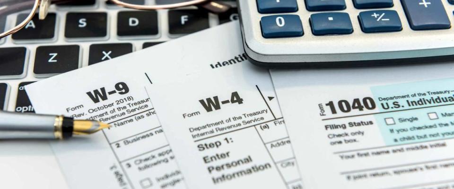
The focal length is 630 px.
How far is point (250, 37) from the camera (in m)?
0.23
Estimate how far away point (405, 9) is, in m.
0.23
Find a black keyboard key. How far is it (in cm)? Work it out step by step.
Position in the image: (56, 59)
Opposite edges: (34, 64), (79, 54)
Apparent span = sqrt((79 - 34)**2 + (64 - 54)**2) = 46 px
Real span ~ 1.7 cm
Depth = focal length * real span / apparent span = 630 * 1.7 / 46 = 23.3 cm
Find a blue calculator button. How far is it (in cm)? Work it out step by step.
Position in the image: (331, 23)
Opposite edges: (310, 23), (351, 24)
Apparent span = sqrt((351 - 310)**2 + (24 - 23)**2) = 41 px
Real span ~ 1.4 cm
Depth = focal length * real span / apparent span = 630 * 1.4 / 41 = 21.5 cm
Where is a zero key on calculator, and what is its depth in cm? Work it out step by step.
Position in the image: (281, 26)
Opposite edges: (261, 26), (302, 26)
Apparent span = 302 - 261 = 41 px
Real span ~ 1.5 cm
Depth = focal length * real span / apparent span = 630 * 1.5 / 41 = 23.0 cm
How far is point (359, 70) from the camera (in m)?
0.23
